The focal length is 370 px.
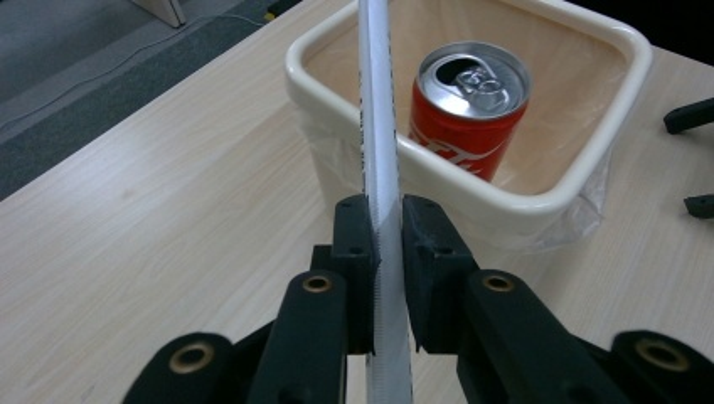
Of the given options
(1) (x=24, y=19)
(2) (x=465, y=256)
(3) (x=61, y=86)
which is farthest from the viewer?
(1) (x=24, y=19)

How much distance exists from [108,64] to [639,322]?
5.727ft

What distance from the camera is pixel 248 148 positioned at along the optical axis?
1.166 ft

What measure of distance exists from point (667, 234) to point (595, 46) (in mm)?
187

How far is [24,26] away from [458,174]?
2131 mm

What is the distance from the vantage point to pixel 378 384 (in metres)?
0.08

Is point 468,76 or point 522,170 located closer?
point 468,76

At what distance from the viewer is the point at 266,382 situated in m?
0.05

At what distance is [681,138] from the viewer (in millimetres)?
356

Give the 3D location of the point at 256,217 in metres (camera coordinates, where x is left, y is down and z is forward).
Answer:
(0.087, 0.013, 0.316)

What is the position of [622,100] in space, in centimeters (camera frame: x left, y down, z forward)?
(-13.0, -5.0, 17.8)

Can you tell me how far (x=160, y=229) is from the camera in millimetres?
311

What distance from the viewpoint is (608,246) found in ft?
0.98

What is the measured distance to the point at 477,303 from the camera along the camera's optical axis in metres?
0.07

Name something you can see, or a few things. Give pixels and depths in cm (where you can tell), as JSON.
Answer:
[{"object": "shiny red metal can", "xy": [468, 110], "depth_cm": 17.0}, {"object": "ruler", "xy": [376, 127], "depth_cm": 11.8}, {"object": "bin", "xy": [590, 180]}]

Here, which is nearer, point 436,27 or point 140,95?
point 436,27

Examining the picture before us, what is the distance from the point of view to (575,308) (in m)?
0.27

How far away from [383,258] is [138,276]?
269mm
